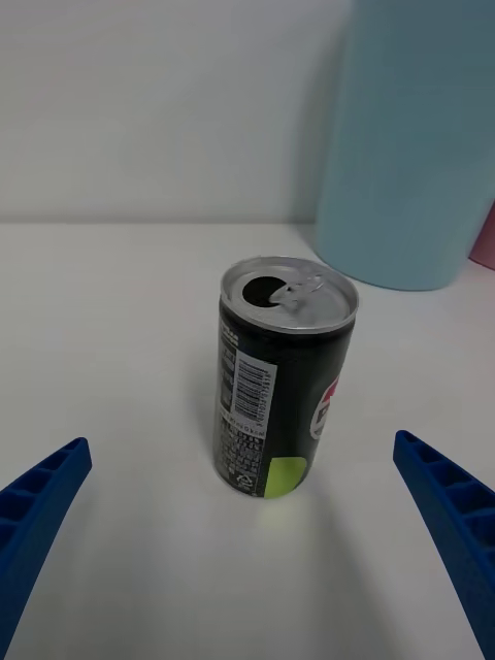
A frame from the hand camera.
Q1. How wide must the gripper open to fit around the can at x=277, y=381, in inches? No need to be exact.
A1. 2

